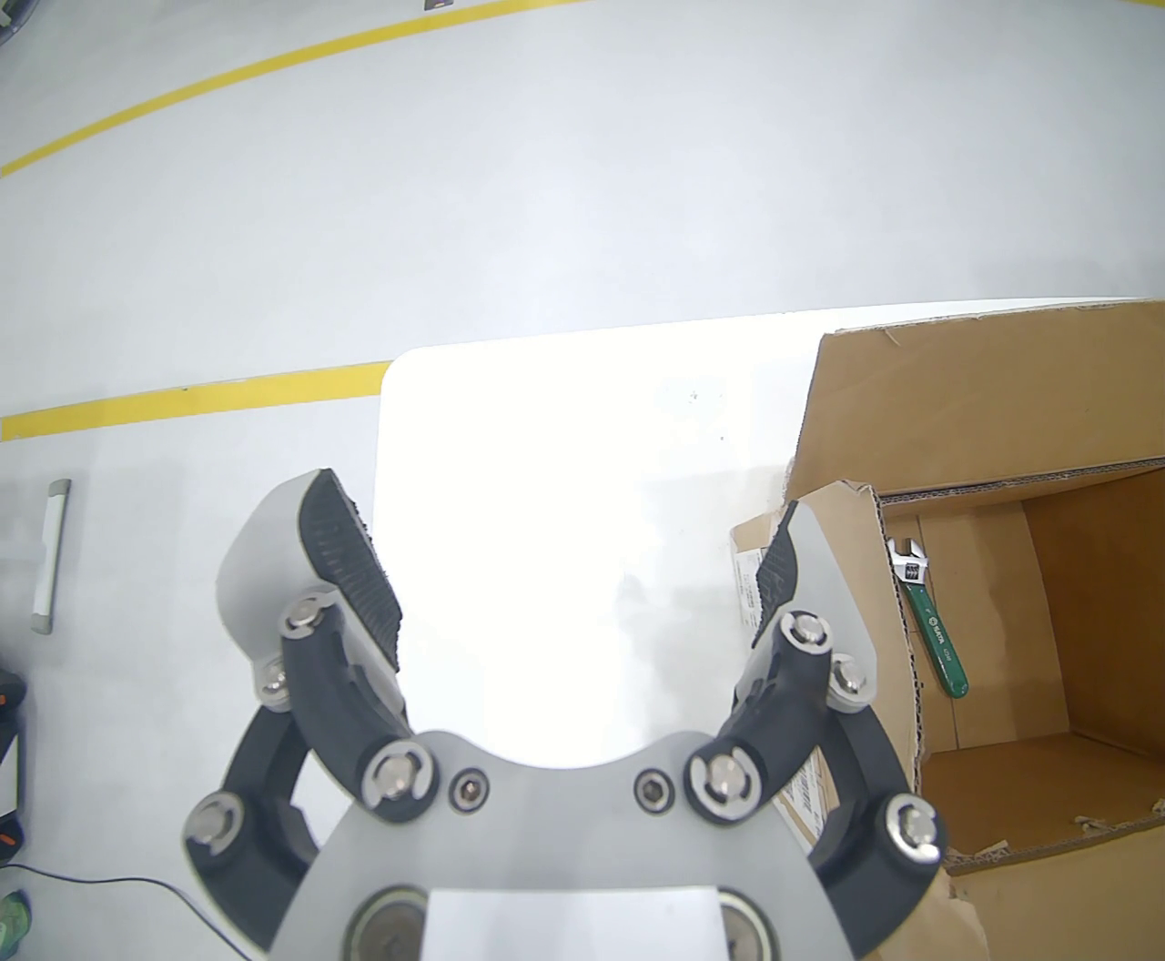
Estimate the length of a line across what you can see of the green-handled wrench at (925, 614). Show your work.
Real span ≈ 14.8 cm
Edge pixels: (902, 543), (954, 698)
Span in the image = √((954 − 902)² + (698 − 543)²) = 163 px
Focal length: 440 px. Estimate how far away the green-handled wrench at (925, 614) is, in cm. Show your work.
Depth = focal length × real span ÷ span in the image = 440 × 14.8 ÷ 163 = 40.0 cm
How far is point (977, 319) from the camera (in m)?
0.199
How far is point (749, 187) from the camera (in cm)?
122.8
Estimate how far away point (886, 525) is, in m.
0.419
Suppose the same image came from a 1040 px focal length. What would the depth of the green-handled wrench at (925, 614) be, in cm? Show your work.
Depth = focal length × real span ÷ span in the image = 1040 × 14.8 ÷ 163 = 94.4 cm
